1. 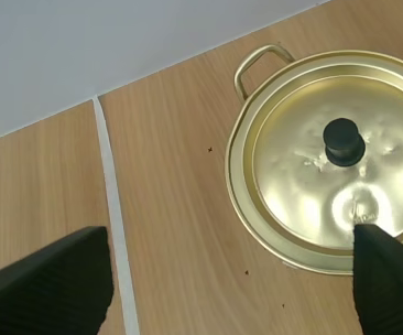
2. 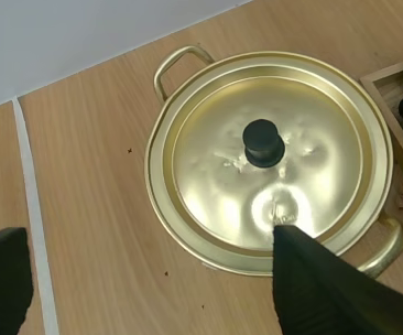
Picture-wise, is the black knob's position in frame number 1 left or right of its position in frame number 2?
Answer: right
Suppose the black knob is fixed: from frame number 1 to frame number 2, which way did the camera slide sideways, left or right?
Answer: right
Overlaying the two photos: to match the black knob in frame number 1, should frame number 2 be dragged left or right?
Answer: right
